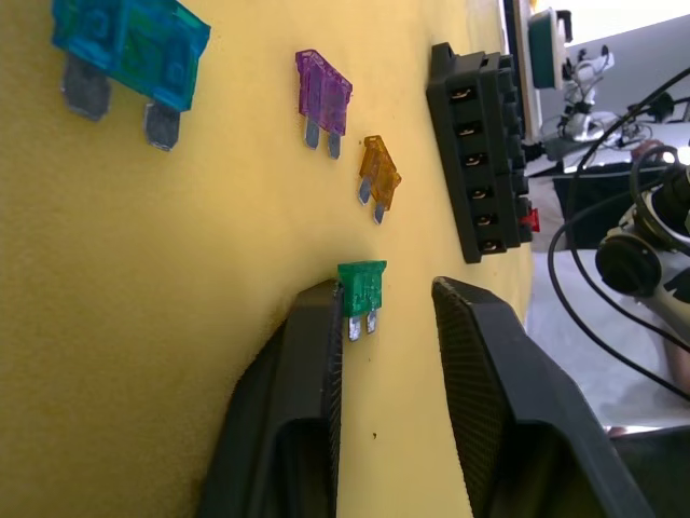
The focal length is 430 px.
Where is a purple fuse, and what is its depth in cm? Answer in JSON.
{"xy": [325, 89], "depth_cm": 10.1}
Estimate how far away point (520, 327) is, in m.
0.069
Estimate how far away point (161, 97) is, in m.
0.061
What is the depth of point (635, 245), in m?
0.395
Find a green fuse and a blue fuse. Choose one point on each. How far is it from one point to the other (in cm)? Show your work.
Green fuse: pixel (360, 277), depth ≈ 10.5 cm
Blue fuse: pixel (159, 40), depth ≈ 6.1 cm
Gap across the image ≈ 4.8 cm
Depth gap = 10.5 − 6.1 = 4.4 cm
Distance = √(gap across the image² + depth gap²) = √(4.8² + 4.4²) = 6.5 cm
